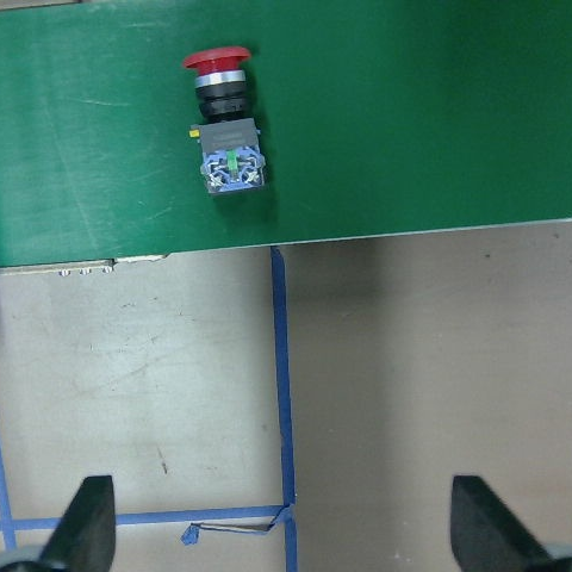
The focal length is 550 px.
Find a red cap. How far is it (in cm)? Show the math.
Position in the image: (213, 60)
Edges: (184, 65), (250, 55)
Size in pixels = sqrt((250 - 184)**2 + (65 - 55)**2) = 67 px
Physical size ~ 3.9 cm
Distance from the camera = focal length * physical size / size in pixels = 550 * 3.9 / 67 = 32.0 cm
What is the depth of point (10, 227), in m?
0.346
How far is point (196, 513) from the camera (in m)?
0.464
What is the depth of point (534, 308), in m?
0.431
